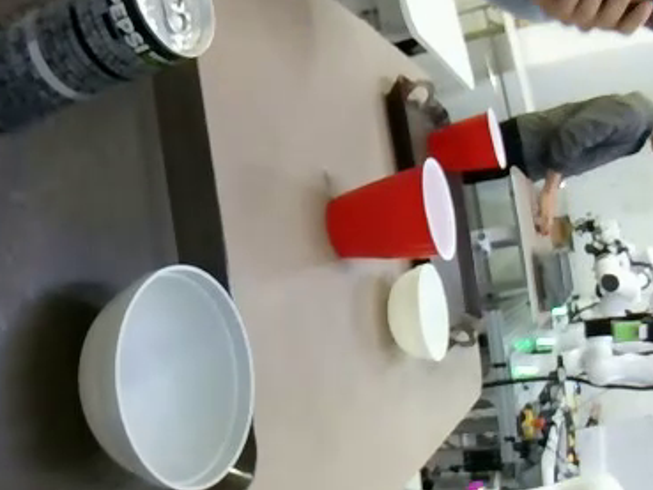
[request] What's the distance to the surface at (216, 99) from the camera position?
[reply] 45.3 cm
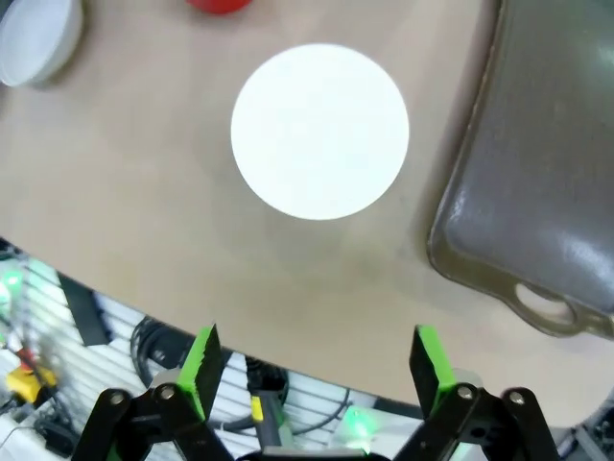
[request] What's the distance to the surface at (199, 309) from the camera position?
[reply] 29.3 cm
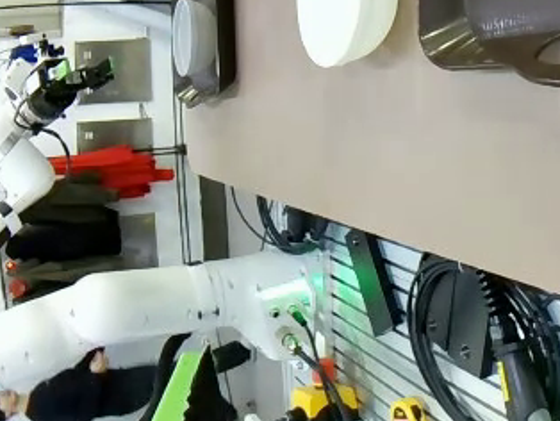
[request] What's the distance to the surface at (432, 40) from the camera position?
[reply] 40.0 cm
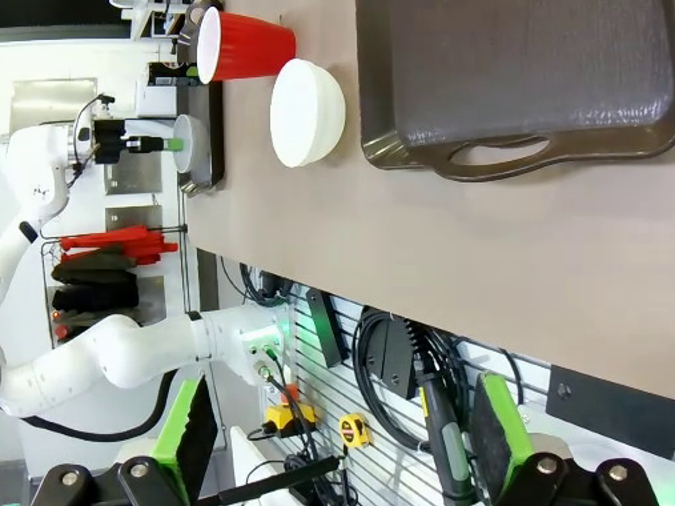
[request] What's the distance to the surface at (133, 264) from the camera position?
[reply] 410.1 cm
